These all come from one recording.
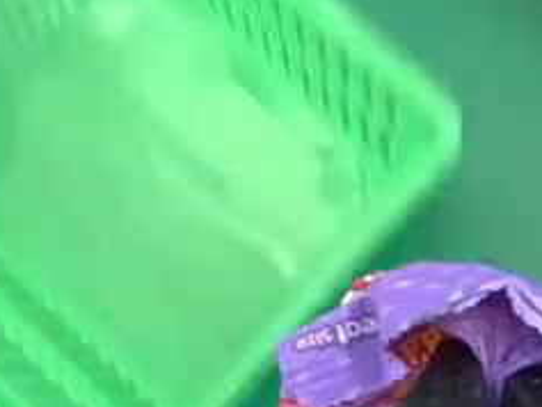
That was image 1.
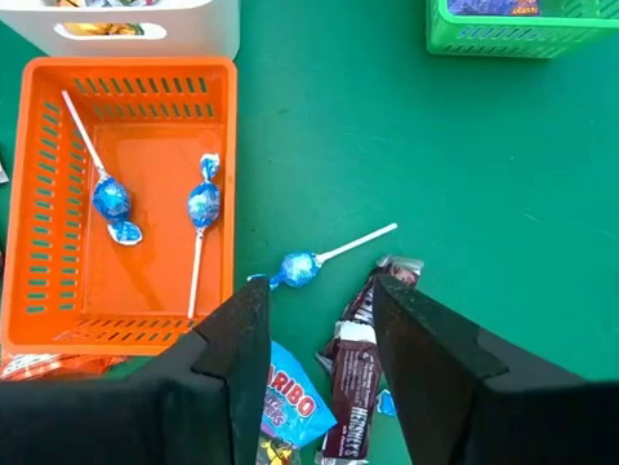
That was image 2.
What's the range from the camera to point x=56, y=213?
about 22.6 centimetres

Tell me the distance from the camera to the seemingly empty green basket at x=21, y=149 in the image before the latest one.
about 22.9 centimetres

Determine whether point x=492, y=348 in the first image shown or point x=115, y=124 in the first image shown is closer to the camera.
point x=492, y=348 in the first image shown

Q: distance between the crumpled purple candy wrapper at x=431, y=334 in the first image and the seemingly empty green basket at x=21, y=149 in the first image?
about 16.3 centimetres

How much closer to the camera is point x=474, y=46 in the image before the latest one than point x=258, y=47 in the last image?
6.9 centimetres

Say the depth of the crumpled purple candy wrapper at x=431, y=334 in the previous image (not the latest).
about 9.7 centimetres

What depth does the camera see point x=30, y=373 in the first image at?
about 18.0 centimetres

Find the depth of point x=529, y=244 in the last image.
about 27.4 centimetres

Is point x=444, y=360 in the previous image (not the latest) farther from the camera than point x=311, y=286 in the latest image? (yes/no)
no

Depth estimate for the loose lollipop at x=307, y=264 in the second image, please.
about 24.5 centimetres

